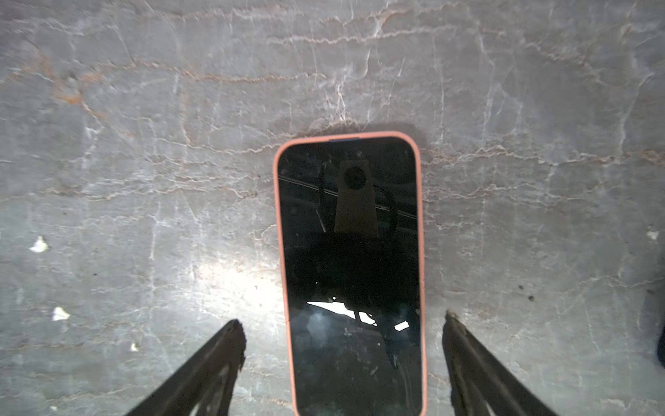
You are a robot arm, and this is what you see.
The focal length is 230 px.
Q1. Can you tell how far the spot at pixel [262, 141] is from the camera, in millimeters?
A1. 130

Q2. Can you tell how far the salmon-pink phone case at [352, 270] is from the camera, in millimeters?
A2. 129

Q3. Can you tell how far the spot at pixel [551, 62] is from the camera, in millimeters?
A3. 120

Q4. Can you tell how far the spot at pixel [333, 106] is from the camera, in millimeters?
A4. 127

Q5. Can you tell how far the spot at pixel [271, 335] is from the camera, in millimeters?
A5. 138

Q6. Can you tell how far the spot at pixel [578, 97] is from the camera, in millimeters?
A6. 121

